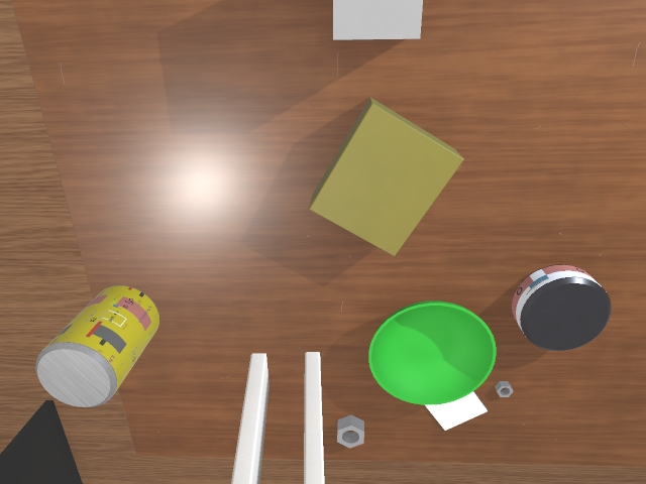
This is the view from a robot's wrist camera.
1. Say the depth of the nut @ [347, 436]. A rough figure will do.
22 inches
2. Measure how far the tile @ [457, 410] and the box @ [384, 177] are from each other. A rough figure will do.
12 inches
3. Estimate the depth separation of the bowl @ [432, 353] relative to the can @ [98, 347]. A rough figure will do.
4 inches
